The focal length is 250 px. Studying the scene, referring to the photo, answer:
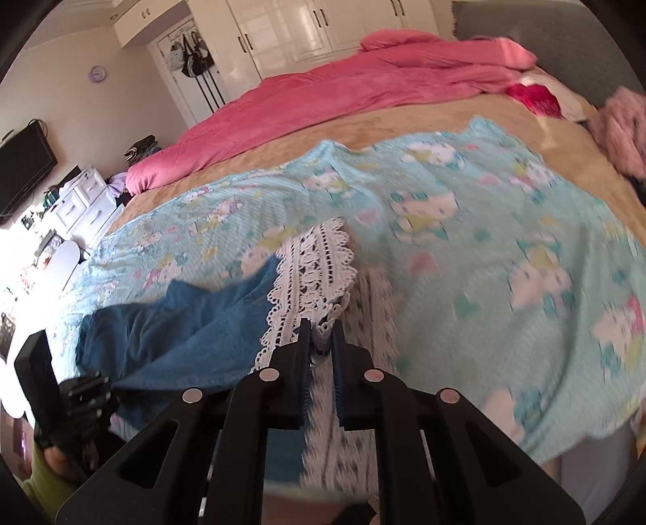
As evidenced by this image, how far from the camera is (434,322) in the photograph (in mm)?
189

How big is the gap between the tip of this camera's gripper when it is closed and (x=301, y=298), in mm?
36

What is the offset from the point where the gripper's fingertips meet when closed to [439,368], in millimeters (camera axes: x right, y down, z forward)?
(90, 42, 35)

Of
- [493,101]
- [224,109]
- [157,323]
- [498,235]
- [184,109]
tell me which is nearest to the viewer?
[498,235]

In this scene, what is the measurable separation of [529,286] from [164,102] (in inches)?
149.68

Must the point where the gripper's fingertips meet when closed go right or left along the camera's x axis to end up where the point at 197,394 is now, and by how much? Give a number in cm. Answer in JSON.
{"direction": "left", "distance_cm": 3.9}

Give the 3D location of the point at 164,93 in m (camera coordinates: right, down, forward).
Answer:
(-2.114, -2.328, 2.241)

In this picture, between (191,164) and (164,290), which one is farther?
(191,164)

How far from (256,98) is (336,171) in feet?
2.39

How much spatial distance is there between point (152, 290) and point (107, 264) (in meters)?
0.36

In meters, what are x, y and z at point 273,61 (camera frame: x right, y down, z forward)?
(-0.487, -2.104, 1.884)

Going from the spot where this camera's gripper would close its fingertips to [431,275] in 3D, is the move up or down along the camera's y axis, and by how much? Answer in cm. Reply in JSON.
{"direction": "up", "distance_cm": 2.7}

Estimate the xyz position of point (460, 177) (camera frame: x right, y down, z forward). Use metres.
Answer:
(0.210, -0.132, 0.313)

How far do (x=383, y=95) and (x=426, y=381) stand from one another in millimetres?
812

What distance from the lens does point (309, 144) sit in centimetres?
56.8

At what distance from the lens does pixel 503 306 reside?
0.17 meters

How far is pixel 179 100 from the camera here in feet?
8.12

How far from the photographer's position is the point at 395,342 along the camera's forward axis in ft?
0.62

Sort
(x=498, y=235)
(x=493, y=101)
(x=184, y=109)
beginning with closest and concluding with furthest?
(x=498, y=235) → (x=493, y=101) → (x=184, y=109)

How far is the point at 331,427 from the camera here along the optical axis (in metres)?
0.16

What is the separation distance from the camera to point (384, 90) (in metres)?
0.64

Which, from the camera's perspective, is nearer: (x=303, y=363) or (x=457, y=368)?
(x=303, y=363)

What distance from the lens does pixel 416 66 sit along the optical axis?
69.0cm

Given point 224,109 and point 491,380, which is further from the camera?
point 224,109

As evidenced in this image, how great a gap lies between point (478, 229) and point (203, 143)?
837 mm

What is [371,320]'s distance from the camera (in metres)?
0.21

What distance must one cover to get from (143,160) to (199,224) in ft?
2.25
